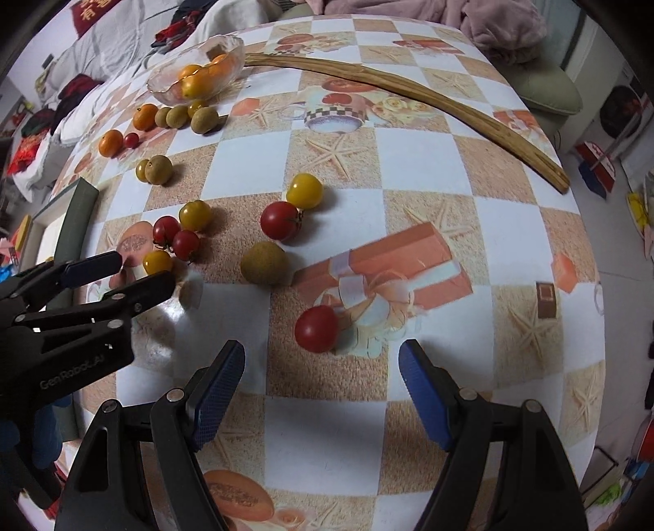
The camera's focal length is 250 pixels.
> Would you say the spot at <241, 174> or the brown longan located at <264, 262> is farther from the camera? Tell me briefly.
Probably the spot at <241, 174>.
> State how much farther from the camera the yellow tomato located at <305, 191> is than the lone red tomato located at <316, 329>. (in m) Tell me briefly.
By about 0.022 m.
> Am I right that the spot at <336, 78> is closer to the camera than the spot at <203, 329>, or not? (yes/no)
no
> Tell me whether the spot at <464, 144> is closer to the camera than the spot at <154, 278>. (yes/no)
no
